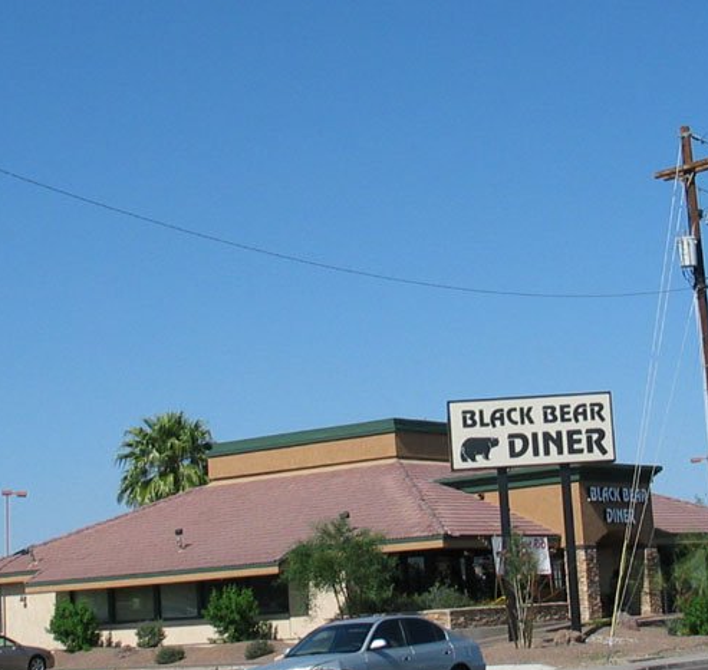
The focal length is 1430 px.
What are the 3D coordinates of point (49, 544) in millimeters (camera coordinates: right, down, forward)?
(-11743, 8100, 55287)

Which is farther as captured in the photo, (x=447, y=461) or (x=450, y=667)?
(x=447, y=461)

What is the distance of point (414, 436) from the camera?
5201 centimetres

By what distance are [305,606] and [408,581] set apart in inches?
131

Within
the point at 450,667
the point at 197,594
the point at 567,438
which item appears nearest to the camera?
the point at 450,667

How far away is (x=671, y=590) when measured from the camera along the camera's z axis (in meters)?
49.0

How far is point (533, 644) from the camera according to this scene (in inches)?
1467

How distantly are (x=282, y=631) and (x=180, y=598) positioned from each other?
4.79 metres

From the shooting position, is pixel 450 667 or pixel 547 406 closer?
pixel 450 667

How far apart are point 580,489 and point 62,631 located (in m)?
18.6

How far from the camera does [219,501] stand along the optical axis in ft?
174

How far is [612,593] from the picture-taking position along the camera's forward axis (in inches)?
1933

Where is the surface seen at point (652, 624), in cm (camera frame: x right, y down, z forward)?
(927, 901, 4394)

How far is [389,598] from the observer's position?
41649mm

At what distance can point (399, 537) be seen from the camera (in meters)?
42.8

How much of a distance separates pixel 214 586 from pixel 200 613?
39.7 inches

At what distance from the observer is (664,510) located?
180 feet

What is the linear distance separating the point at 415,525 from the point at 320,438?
10.4 meters

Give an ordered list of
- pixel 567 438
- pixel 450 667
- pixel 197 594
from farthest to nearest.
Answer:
pixel 197 594
pixel 567 438
pixel 450 667

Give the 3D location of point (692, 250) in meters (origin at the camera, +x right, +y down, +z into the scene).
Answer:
(8.54, -2.13, 35.74)

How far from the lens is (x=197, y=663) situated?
141ft

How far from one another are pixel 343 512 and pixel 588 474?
8.54 meters

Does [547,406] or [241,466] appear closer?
[547,406]
